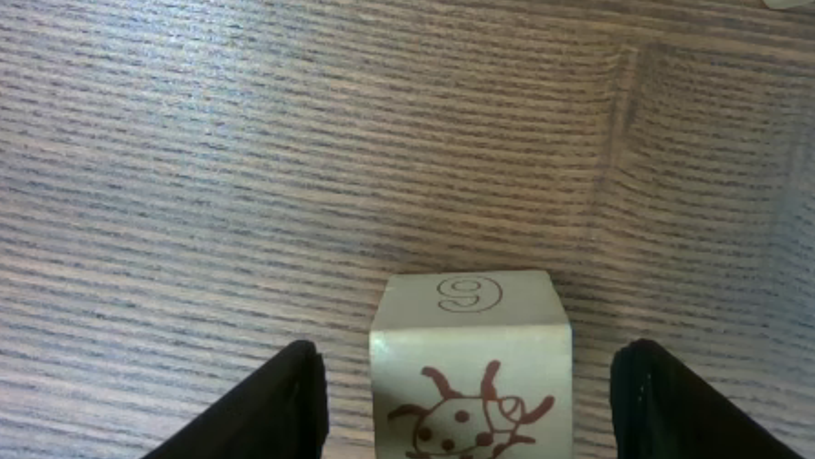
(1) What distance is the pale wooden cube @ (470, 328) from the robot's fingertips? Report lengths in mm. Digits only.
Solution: 11
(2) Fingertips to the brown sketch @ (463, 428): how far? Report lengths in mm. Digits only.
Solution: 9
